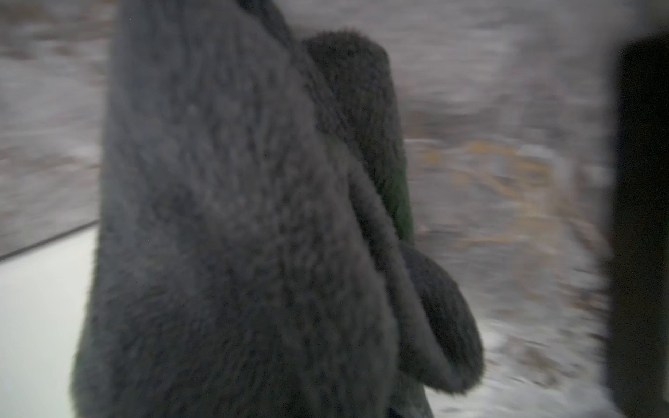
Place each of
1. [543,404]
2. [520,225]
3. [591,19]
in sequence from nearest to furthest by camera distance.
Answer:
[591,19] < [520,225] < [543,404]

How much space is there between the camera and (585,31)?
0.066 metres

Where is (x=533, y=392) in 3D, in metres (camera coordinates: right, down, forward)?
(0.101, 0.085, 0.115)

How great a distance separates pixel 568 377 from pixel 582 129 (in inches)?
4.31

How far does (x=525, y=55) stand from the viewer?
68 millimetres

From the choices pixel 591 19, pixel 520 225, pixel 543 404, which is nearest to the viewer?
pixel 591 19

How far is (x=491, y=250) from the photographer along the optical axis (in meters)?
0.089

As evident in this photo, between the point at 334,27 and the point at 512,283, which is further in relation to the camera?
the point at 512,283

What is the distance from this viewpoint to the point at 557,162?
0.256ft

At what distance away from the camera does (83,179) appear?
0.084 metres

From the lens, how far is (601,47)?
0.067 meters

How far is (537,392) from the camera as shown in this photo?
11.4cm

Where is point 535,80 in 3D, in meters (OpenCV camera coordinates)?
(0.063, -0.035, 0.070)

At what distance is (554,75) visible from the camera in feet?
0.229

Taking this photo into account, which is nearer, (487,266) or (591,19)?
(591,19)

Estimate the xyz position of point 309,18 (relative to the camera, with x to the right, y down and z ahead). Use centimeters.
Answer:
(-0.5, -5.1, 6.8)

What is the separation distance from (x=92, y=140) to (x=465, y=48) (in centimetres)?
12.3

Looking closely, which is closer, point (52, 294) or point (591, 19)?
point (591, 19)

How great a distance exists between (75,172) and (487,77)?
14.1 centimetres

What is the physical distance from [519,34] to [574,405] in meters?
0.162

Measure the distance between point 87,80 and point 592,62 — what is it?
0.507 feet

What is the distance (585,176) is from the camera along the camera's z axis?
0.079 metres
